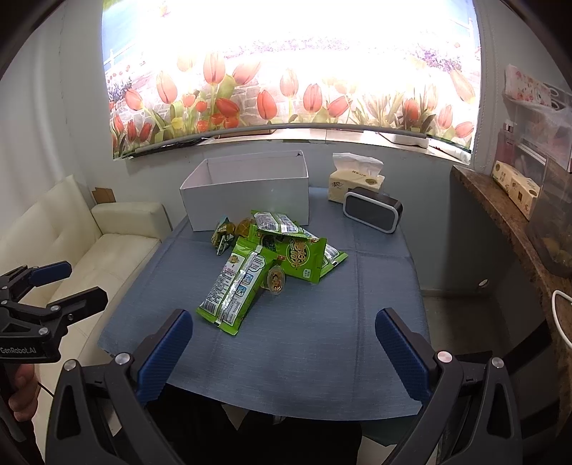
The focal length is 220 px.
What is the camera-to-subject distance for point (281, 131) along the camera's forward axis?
75.6 centimetres

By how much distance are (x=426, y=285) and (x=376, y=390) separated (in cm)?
94.1

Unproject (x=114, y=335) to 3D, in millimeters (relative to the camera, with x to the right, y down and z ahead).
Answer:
(-314, 165, 298)

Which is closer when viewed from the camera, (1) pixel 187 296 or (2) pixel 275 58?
(1) pixel 187 296

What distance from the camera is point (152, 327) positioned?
31.8cm

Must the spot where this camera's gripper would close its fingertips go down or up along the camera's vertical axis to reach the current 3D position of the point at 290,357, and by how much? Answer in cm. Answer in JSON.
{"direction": "down", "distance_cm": 11.8}

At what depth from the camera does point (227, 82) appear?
537mm

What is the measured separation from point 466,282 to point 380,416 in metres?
1.102

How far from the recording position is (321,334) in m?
0.303

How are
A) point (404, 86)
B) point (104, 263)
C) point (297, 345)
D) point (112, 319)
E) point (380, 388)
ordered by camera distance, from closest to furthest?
point (380, 388) → point (297, 345) → point (112, 319) → point (404, 86) → point (104, 263)

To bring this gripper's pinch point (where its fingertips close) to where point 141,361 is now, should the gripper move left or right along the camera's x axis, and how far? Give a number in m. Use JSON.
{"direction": "left", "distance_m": 0.055}

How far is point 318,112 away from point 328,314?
23.00 inches

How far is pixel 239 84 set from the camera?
0.542 meters

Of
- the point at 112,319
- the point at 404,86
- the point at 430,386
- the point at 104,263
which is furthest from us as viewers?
the point at 104,263

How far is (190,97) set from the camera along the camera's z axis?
57.5 centimetres

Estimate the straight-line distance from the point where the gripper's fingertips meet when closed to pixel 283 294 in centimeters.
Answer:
23.9

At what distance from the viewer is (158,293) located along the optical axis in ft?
1.231

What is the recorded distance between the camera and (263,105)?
588 millimetres

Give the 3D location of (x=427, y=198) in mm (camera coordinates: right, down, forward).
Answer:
(536, -179, 671)

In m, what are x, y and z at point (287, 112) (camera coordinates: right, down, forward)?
(0.019, -0.420, 0.597)

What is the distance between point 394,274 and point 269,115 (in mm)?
582

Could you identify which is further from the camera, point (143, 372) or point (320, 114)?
point (320, 114)

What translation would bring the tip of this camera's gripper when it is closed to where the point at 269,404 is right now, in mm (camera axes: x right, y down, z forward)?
(-18, 165, 100)

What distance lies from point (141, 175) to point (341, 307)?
3.409ft

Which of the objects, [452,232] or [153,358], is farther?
[452,232]

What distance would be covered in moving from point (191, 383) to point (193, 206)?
37.2 centimetres

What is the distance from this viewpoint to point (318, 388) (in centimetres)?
24.2
